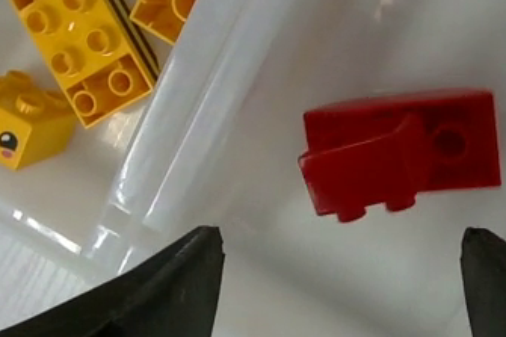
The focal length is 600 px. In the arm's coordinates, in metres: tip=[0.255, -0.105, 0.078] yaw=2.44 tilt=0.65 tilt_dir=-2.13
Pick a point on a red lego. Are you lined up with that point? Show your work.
Red lego: pixel (390, 148)
Going straight down, the gripper lands at: (355, 198)
Offset right in the image ≈ 0.011 m
Offset up in the image ≈ 0.016 m
Image right, in the arm's axes = (cos(yaw), sin(yaw)) = (cos(2.44), sin(2.44)) = (-0.764, 0.645)
Image up, in the arm's axes = (-sin(yaw), cos(yaw)) = (-0.645, -0.764)
Move = offset right · image right + offset up · image up = 0.011 · (-0.764, 0.645) + 0.016 · (-0.645, -0.764) = (-0.019, -0.005) m
New position = tip + move = (0.255, -0.105) + (-0.019, -0.005) = (0.236, -0.110) m
Length of the move = √((-0.019)² + (-0.005)²) = 0.01965 m
Lined up (within 0.02 m)? 0.01965 < 0.02, so yes
